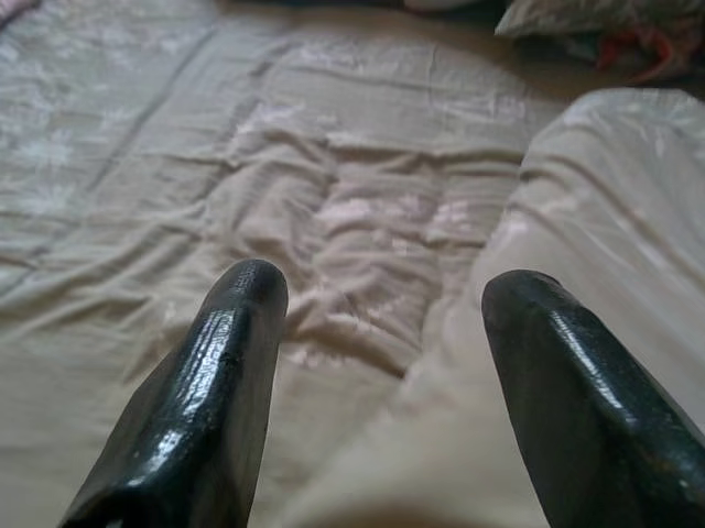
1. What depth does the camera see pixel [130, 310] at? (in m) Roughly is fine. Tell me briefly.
0.44 m, roughly.
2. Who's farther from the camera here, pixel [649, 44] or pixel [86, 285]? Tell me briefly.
Pixel [649, 44], by depth.
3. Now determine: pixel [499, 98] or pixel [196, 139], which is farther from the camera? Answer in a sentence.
The more distant is pixel [499, 98].
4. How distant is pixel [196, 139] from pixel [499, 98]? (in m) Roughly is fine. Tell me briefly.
Just about 0.49 m.
